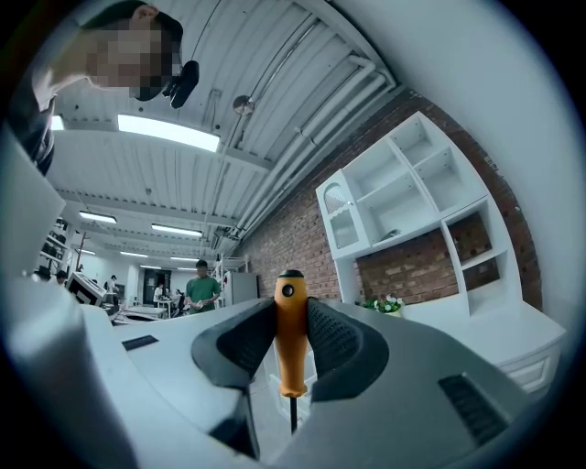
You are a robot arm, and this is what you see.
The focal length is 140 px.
Query: What's the front-to-back distance from the screwdriver near (290, 331) to the surface at (244, 190), relative to the camera, in meters?
Result: 2.33 m
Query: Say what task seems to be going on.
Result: A gripper is holding a screwdriver upright between its jaws, perhaps to move it or put it down.
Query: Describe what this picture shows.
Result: A fisheye view of a large indoor workspace shows a gripper holding an orange and black tool, with white shelving on the right, people on the left, and long ceiling lights overhead.
Query: Depth estimate for the surface at (255, 171), please. Report lengths in meters.
Result: 2.09 m
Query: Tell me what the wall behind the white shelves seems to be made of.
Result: It seems to be made of reddish-brown bricks.
